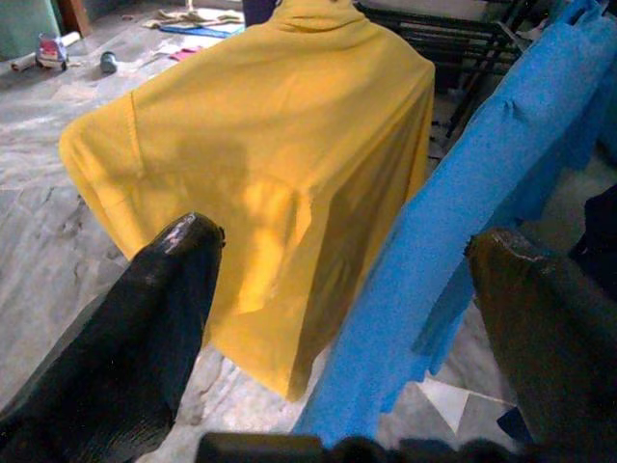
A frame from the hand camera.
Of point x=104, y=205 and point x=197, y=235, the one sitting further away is point x=104, y=205.
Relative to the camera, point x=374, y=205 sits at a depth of 443 millimetres.
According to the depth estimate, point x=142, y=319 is 62 millimetres from the camera.
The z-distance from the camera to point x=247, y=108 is 286 millimetres.
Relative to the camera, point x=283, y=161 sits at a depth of 315 millimetres.
